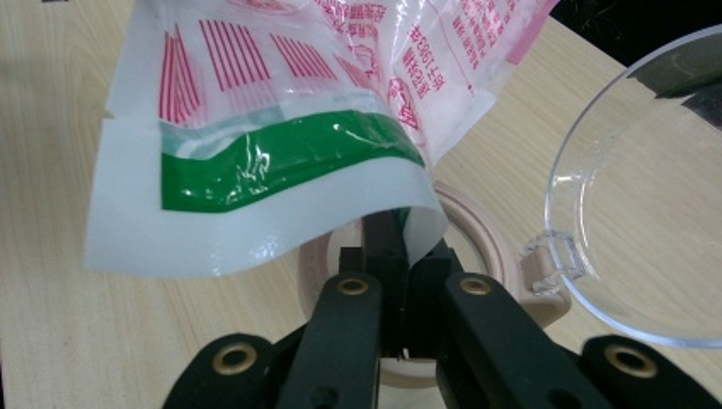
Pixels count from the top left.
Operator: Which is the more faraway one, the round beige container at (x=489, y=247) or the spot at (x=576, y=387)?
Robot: round beige container at (x=489, y=247)
